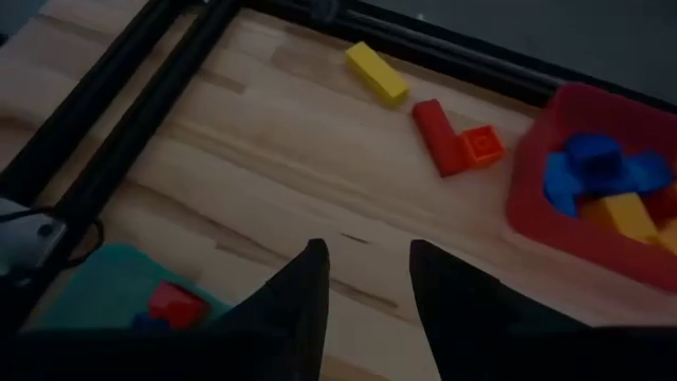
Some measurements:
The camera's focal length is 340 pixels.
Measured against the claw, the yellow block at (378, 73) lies right.
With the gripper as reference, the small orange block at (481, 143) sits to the right.
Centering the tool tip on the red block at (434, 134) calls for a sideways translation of 7.6 cm to the right.
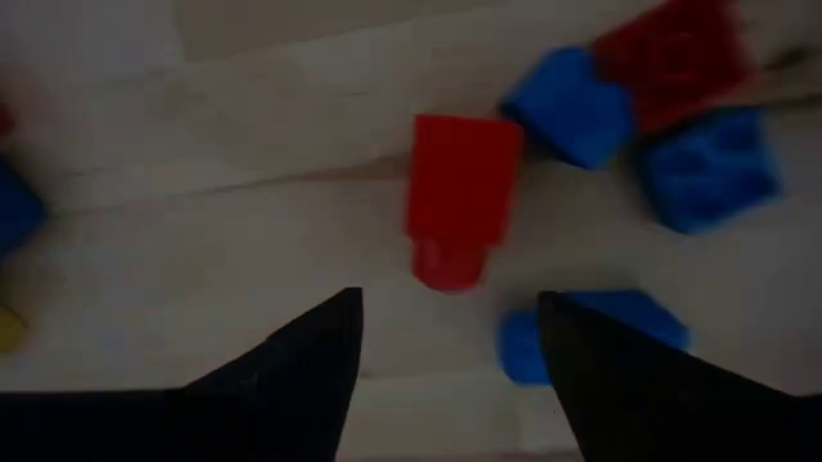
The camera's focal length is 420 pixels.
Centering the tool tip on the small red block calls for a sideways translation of 0.3 cm to the right.
